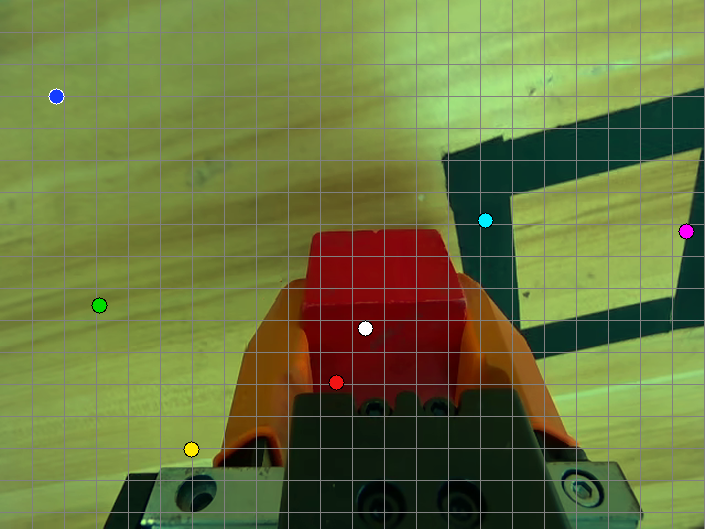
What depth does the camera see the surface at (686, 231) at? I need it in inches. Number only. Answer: 6.2
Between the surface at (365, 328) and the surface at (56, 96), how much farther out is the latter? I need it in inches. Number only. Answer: 0.9
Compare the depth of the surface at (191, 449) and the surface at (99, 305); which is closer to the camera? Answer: surface at (99, 305)
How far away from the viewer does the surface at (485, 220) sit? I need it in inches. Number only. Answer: 6.1
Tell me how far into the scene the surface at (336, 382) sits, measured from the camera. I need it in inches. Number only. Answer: 4.6
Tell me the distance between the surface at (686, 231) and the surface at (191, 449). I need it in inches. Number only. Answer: 9.6
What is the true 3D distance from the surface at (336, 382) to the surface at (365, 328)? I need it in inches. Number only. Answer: 0.8
